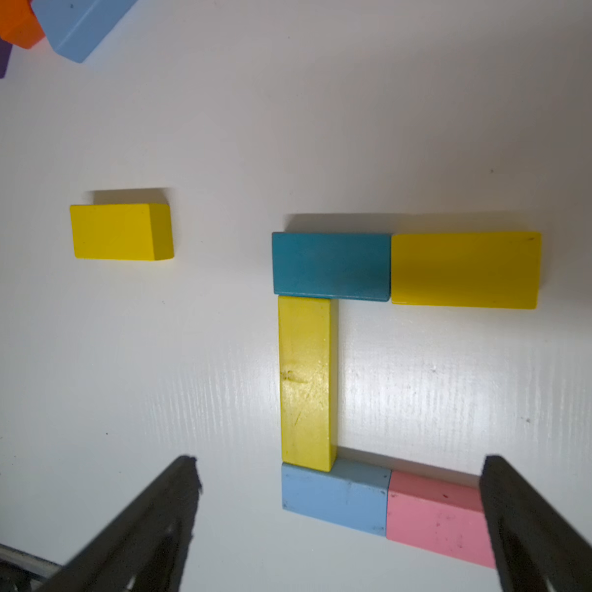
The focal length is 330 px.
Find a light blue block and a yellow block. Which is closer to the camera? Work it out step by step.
Light blue block: at (342, 496), depth ≈ 17.8 cm
Yellow block: at (473, 268), depth ≈ 14.1 cm
Comparison: 14.1 < 17.8
Answer: yellow block
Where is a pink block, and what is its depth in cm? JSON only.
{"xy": [434, 510], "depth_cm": 16.4}
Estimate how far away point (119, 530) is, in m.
0.069
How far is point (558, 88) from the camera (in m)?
0.135
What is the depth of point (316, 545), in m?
0.202
